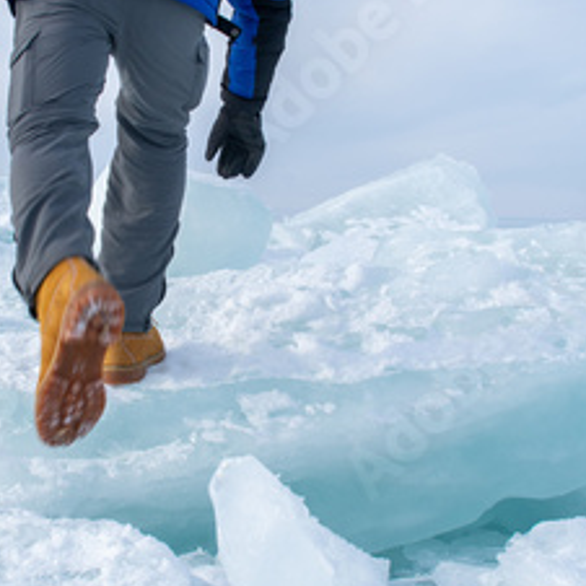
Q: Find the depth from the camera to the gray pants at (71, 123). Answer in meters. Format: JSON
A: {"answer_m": 2.00}
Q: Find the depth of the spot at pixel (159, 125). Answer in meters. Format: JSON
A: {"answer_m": 2.29}
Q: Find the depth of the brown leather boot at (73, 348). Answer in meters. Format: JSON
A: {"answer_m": 1.60}
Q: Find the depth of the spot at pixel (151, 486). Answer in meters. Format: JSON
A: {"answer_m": 1.93}
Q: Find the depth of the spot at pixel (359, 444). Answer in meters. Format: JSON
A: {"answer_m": 2.06}
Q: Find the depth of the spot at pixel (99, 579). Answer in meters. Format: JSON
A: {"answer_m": 1.51}
